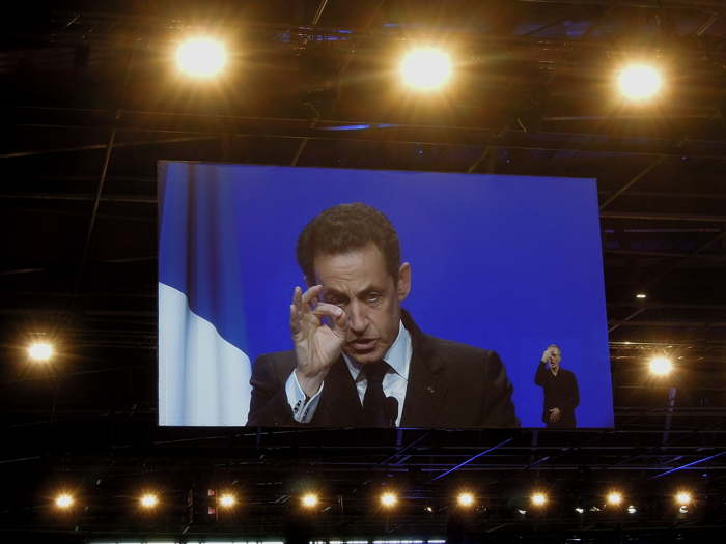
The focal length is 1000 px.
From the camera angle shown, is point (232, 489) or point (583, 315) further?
point (232, 489)

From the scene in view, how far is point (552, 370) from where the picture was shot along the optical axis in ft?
27.7

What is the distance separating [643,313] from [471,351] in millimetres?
7449

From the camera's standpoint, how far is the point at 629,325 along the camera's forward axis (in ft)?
50.8

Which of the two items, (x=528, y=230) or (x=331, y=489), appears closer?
(x=528, y=230)

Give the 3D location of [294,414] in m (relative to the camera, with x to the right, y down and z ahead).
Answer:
(-0.56, 1.15, 8.09)

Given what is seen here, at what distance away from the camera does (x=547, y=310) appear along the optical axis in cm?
877

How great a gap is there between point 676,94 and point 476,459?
13.8 meters

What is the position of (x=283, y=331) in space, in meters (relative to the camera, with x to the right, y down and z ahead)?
(-0.65, 0.49, 8.27)

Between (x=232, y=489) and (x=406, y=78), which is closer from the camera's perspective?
(x=406, y=78)

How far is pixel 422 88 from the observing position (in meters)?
8.94

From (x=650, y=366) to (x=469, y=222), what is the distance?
884 cm

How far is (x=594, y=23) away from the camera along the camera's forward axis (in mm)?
9102

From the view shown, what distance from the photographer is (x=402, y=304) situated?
8508mm

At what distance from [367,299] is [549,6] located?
3.14 meters

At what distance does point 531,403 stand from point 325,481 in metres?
16.8

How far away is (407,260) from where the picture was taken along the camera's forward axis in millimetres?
8703

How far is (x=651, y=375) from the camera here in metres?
17.2

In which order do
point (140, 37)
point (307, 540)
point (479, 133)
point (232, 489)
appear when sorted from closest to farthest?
point (307, 540)
point (140, 37)
point (479, 133)
point (232, 489)

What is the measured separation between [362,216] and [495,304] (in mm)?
1379

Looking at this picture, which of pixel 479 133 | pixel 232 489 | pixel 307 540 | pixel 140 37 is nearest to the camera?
pixel 307 540

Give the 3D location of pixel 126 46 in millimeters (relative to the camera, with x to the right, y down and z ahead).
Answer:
(-1968, -1877, 8344)

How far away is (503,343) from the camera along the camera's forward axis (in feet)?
28.0
